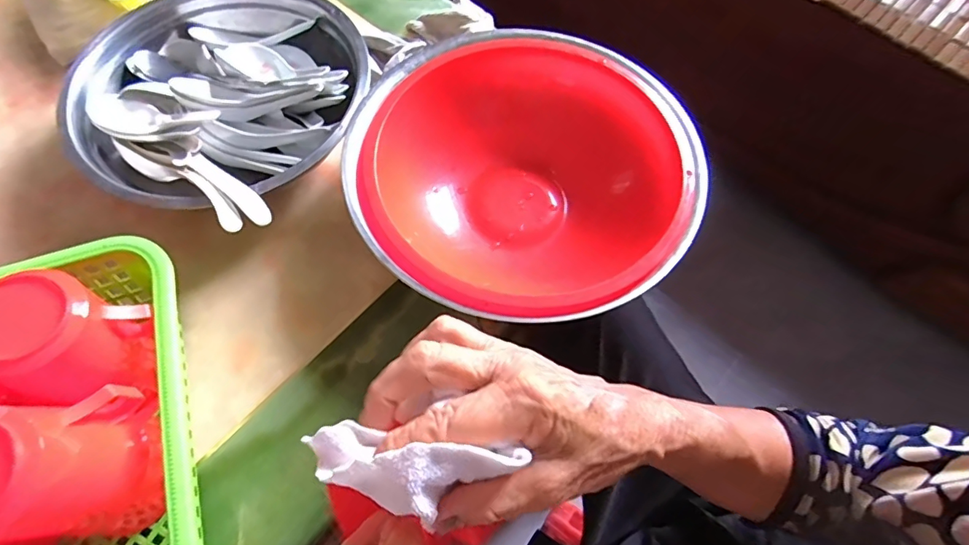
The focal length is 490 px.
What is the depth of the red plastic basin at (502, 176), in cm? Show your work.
Edges: (340, 176), (709, 176)
Actual size ≈ 31.3 cm
Size in the image = 709 - 340 = 369 px
Distance = focal length · actual size / size in the image = 490 · 31.3 / 369 = 41.6 cm
